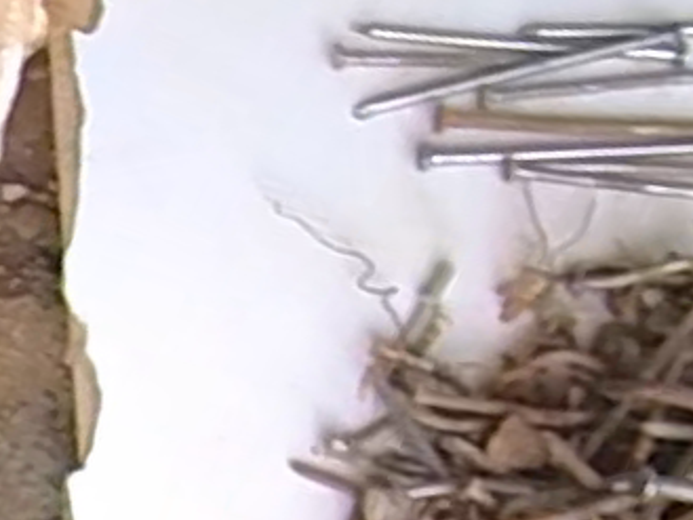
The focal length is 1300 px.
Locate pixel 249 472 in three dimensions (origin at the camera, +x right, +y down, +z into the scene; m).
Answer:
(-0.025, 0.054, 0.329)

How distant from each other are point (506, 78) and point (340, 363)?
114 millimetres

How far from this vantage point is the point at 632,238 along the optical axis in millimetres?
377

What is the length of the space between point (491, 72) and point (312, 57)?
0.06 m

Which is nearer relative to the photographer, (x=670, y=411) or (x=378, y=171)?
(x=670, y=411)

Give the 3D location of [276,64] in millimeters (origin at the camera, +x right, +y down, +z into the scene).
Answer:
(-21, -60, 400)

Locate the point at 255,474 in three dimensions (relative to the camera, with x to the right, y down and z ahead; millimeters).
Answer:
(-23, 55, 329)

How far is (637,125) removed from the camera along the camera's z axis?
0.40m

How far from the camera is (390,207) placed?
0.37 metres

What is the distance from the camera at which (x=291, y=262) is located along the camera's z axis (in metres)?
0.36

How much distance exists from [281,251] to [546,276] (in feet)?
0.25

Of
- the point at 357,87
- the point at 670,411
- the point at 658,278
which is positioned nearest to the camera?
the point at 670,411

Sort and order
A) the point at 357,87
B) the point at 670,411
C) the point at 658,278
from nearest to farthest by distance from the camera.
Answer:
the point at 670,411 → the point at 658,278 → the point at 357,87

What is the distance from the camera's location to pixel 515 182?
38.4 cm

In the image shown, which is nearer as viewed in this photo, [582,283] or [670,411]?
[670,411]

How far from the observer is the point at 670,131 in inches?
15.78

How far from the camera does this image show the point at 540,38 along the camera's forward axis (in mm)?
413

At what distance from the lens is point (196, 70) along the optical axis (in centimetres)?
40.4

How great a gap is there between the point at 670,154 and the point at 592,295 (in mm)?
60

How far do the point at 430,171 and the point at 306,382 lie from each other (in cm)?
7.9

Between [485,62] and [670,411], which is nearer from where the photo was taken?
[670,411]

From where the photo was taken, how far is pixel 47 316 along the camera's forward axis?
36.1cm

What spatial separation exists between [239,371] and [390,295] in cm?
4.7
